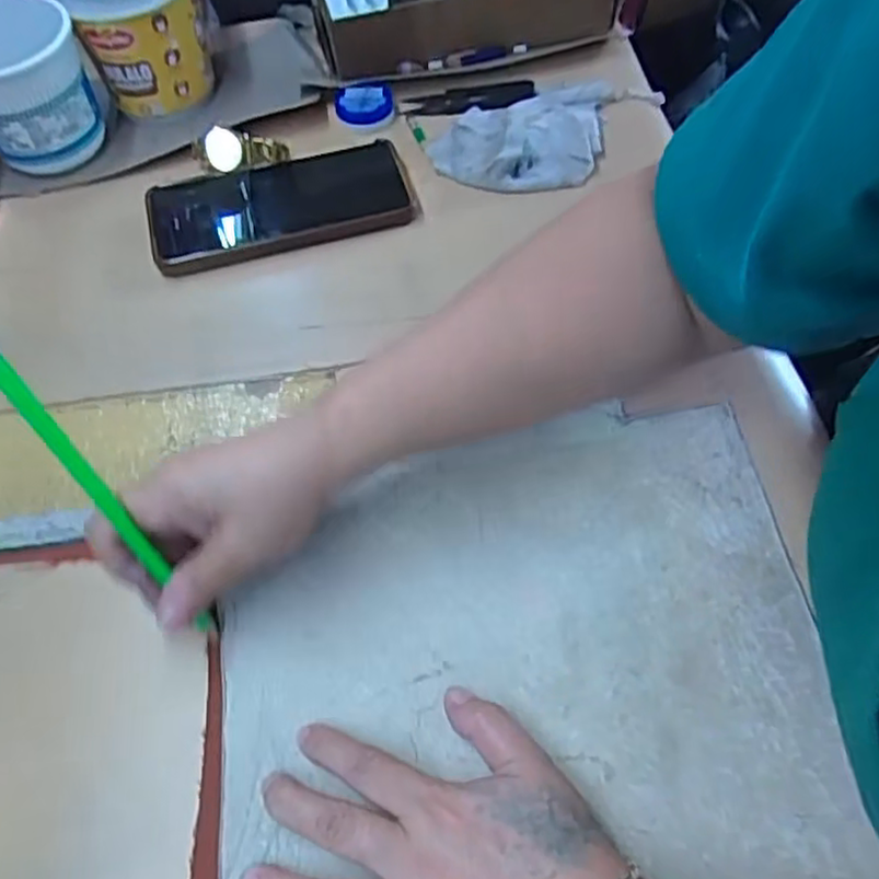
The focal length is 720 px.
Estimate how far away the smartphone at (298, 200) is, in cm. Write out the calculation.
Edge pixels: (150, 235), (407, 177)
True span across the line of sight ≈ 17.6 cm
Span in pixels = √((407 - 150)² + (235 - 177)²) = 263 px
Depth = focal length · true span / span in pixels = 720 · 17.6 / 263 = 48.2 cm
